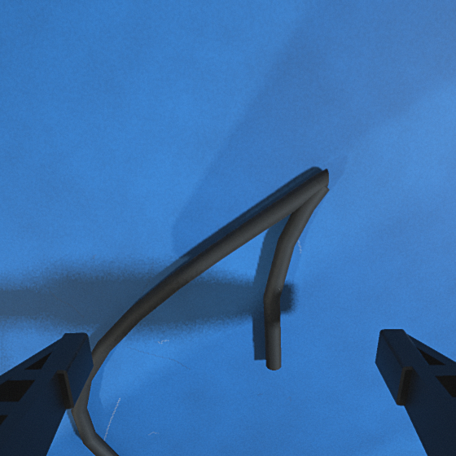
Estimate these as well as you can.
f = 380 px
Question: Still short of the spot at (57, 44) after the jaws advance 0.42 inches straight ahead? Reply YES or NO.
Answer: YES

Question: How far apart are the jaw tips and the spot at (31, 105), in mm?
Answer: Something like 88 millimetres.

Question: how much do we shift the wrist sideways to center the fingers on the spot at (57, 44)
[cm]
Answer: Roughly 4.7 centimetres left.

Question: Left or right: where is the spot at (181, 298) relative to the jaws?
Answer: That's left.

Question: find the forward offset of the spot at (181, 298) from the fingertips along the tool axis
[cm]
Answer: 2.5 centimetres forward.

